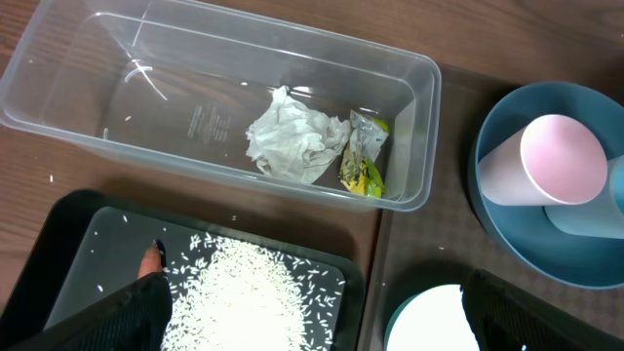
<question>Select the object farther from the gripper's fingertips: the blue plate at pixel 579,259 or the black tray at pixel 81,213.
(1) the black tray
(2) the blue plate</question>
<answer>(2)</answer>
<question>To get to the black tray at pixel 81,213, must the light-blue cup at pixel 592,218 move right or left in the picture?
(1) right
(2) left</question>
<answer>(2)</answer>
